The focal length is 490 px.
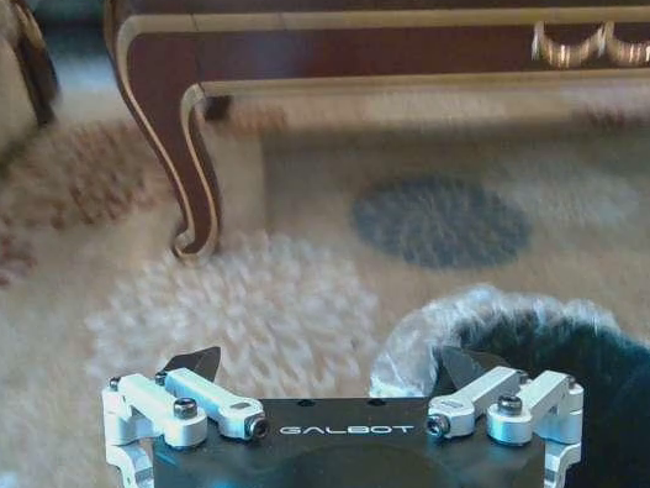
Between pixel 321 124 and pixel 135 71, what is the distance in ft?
2.701

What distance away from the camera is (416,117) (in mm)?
1513

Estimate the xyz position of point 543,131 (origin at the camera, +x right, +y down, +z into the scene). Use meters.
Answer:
(0.635, -0.327, 1.435)

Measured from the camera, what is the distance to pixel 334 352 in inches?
27.94

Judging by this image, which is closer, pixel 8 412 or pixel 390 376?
pixel 390 376

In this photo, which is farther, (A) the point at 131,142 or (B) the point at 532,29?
(A) the point at 131,142

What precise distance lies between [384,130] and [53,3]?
193.1cm

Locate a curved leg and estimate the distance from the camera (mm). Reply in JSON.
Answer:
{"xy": [188, 152], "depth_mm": 768}

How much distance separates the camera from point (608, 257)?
3.018 feet

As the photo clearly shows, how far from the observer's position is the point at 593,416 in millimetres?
412

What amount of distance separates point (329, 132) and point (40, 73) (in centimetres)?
82.9

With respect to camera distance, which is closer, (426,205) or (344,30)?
(344,30)

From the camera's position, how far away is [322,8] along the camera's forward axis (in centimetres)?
66.9

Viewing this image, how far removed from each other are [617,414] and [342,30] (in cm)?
57.0

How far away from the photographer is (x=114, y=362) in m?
0.682

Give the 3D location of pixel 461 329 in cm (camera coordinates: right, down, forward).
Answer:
(10.7, 6.7, 38.4)

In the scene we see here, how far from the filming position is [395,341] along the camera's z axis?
33.9 cm

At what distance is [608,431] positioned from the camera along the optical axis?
0.402 metres
